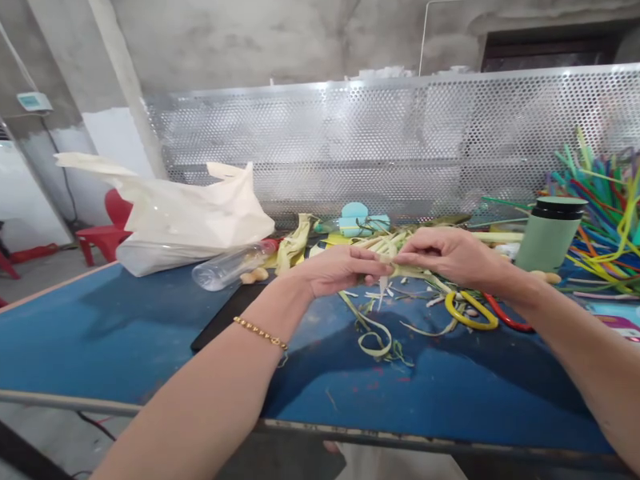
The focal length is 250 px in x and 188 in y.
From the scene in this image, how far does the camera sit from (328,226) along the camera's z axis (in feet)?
2.511

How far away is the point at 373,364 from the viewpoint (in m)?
0.279

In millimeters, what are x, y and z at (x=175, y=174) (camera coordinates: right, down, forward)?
(-437, -267, 774)

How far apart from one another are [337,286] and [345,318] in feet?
0.288

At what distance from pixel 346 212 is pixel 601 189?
62.4cm

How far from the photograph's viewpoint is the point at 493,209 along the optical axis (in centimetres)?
87.3

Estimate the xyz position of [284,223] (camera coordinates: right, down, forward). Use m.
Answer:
(-0.111, -0.073, 0.812)

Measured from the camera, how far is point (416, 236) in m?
0.295

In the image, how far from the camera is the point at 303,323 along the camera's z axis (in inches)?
14.04

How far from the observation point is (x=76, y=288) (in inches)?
20.00

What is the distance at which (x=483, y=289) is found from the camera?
236 millimetres

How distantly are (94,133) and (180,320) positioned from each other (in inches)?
114.60

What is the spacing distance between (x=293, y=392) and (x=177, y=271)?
17.12 inches

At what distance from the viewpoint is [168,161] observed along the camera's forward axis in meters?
0.750

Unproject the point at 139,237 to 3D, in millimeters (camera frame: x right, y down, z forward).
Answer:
(-347, -7, 500)

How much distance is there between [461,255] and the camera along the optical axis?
0.244 m
